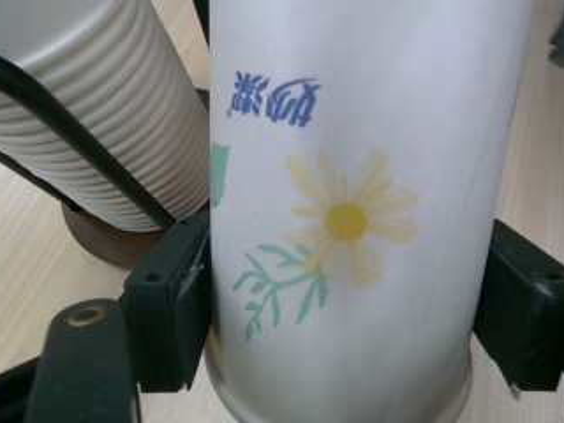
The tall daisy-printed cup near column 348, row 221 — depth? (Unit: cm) 5.1
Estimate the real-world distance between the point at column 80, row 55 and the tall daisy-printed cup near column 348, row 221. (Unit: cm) 9.0
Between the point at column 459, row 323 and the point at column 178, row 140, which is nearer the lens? point at column 459, row 323
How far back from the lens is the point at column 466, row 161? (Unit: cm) 5.0
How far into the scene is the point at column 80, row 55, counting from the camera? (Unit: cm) 10.2
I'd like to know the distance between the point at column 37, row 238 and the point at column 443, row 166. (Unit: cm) 21.5
